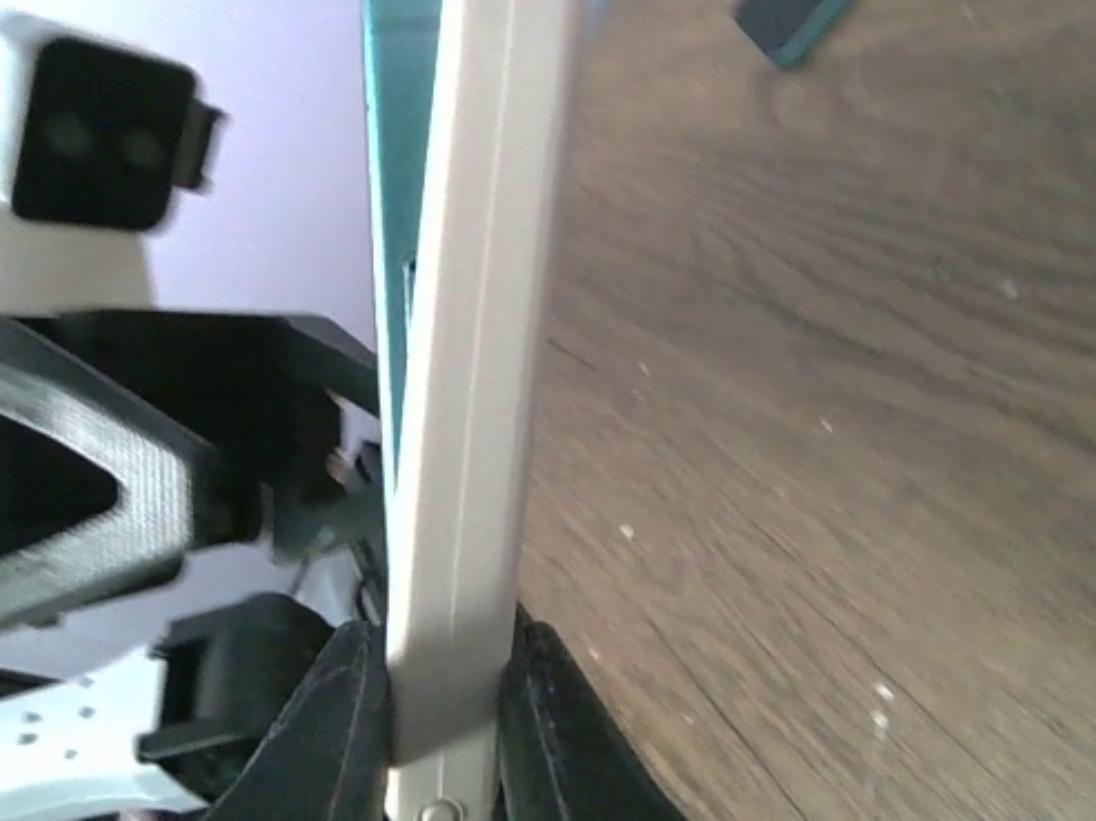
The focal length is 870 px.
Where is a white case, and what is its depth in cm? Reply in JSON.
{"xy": [510, 38], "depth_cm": 6.8}
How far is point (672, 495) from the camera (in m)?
0.369
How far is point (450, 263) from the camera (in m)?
0.071
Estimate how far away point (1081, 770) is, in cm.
20.9
